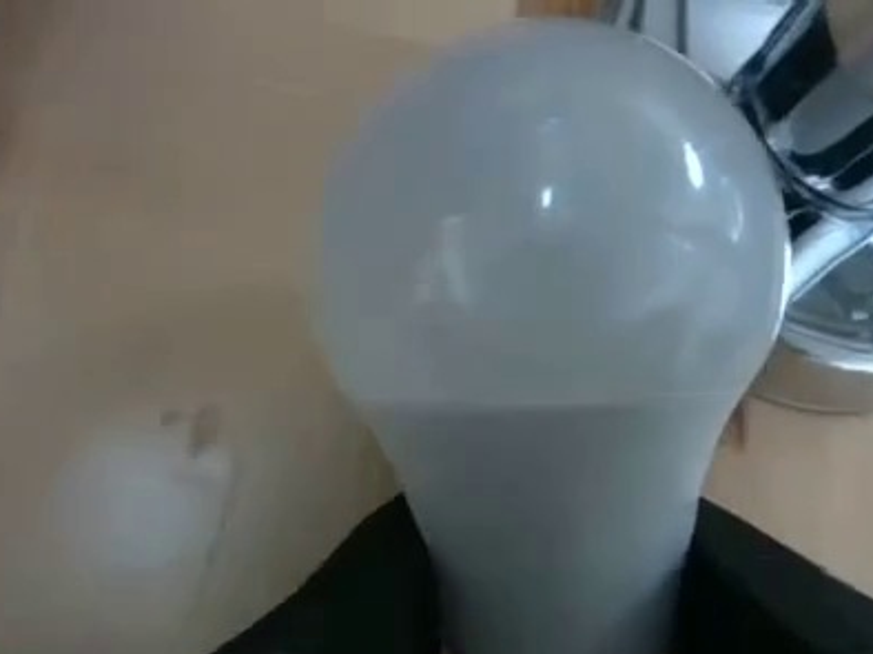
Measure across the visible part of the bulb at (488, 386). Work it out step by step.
Real size ≈ 4.5 cm
Edge pixels: (316, 329), (707, 460)
Size in pixels = √((707 - 316)² + (460 - 329)²) = 412 px
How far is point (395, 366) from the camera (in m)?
0.07
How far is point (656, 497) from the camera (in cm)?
7.8
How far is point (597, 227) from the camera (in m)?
0.07
